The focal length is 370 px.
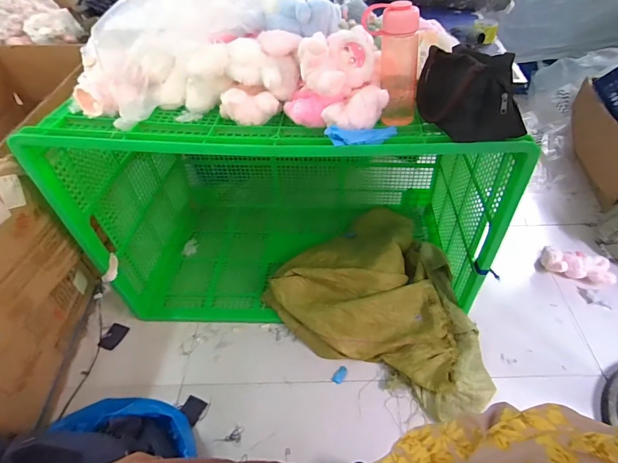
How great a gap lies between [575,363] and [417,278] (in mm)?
544

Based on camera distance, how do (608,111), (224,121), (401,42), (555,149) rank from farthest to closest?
(555,149)
(608,111)
(224,121)
(401,42)

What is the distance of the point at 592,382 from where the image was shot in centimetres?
100.2

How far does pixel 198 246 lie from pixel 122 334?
1.224 ft

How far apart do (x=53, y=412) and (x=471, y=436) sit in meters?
1.127

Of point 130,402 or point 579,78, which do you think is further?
point 579,78

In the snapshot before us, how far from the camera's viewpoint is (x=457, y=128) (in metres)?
0.681

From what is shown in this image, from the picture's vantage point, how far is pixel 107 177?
3.479ft

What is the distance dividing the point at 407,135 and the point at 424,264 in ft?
1.759

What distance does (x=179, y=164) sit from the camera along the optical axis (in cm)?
149.2

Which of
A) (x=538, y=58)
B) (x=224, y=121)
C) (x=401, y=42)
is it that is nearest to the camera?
(x=401, y=42)

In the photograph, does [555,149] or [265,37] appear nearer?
[265,37]

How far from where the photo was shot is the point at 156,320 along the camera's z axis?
4.075ft

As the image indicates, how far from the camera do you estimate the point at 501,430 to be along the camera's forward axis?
1.143 ft

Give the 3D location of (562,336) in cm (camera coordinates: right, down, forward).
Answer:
(82.1, 34.1, 112.7)

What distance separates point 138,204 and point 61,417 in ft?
2.031

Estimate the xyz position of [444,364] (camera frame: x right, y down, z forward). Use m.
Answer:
(0.384, 0.375, 1.014)

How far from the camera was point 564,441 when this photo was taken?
0.250 metres

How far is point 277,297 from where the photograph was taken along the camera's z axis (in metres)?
1.159

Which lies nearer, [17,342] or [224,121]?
[224,121]

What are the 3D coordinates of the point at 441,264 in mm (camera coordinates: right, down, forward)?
(445, 111, 1202)

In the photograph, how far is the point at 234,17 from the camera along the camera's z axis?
0.775 metres

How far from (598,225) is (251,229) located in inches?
53.77
